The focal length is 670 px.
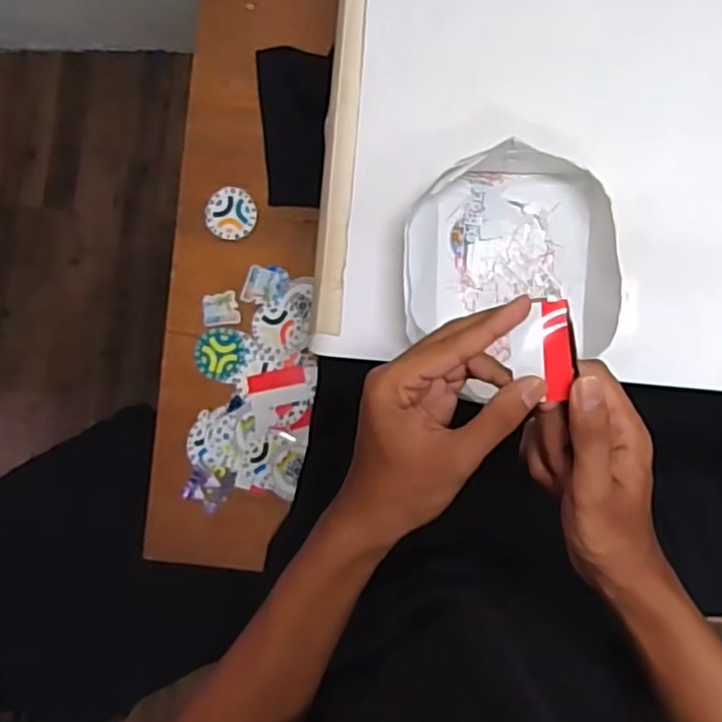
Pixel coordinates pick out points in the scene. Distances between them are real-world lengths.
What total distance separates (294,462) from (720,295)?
44.6 cm

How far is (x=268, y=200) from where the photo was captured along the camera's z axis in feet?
2.430

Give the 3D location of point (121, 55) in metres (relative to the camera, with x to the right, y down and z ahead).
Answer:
(-0.585, -0.760, 1.682)

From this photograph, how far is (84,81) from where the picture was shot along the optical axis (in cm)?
169.6

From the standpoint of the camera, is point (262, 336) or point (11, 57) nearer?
point (262, 336)

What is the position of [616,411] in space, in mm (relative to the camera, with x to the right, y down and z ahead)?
(147, 28, 372)

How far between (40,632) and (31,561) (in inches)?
6.21

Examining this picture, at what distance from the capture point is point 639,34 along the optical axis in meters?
0.512

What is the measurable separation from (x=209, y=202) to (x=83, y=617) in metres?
1.201

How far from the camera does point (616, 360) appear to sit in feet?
1.701

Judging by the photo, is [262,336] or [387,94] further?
[262,336]

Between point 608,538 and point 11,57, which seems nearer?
point 608,538

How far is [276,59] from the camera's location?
0.747m

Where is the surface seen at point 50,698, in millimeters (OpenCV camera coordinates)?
(-661, 722, 1544)

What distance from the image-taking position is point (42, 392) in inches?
66.74

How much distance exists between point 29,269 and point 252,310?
1.184 metres

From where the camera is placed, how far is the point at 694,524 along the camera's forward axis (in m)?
0.643

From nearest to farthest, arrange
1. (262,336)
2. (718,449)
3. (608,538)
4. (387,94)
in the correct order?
(608,538)
(387,94)
(718,449)
(262,336)

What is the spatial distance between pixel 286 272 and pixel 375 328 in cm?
21.3

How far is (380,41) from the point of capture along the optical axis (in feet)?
1.825

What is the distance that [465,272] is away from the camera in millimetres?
537

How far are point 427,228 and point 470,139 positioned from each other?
0.097 metres

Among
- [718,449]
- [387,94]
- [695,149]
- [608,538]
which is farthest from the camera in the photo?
[718,449]
